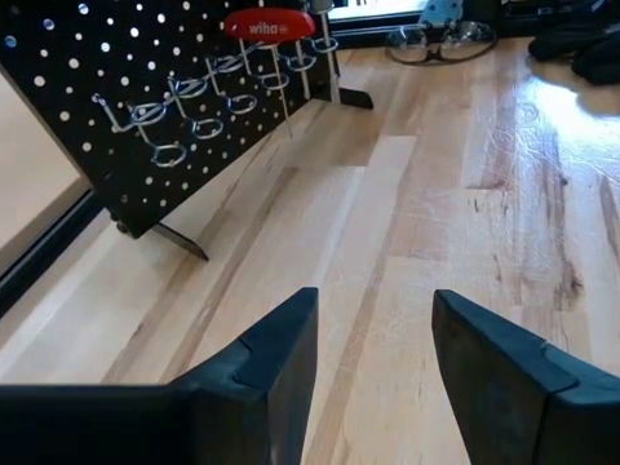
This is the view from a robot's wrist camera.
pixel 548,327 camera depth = 0.247m.
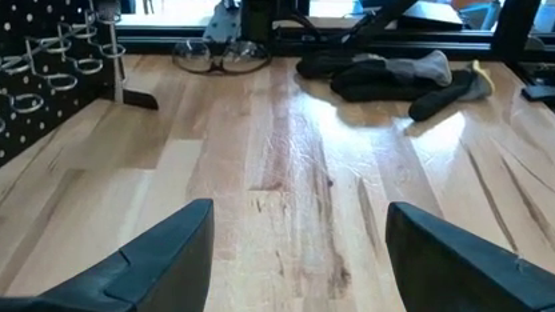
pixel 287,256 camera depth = 0.340m.
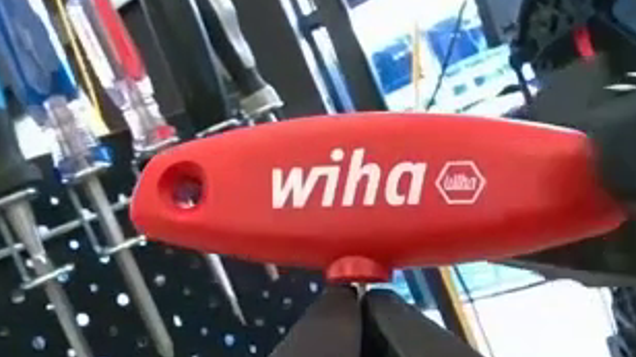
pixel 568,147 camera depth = 0.100m.
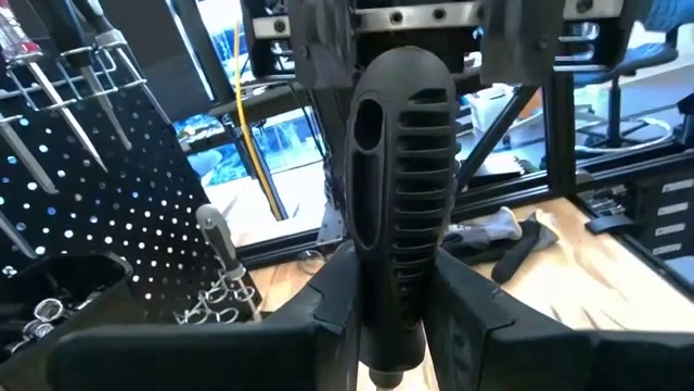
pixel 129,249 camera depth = 0.375m.
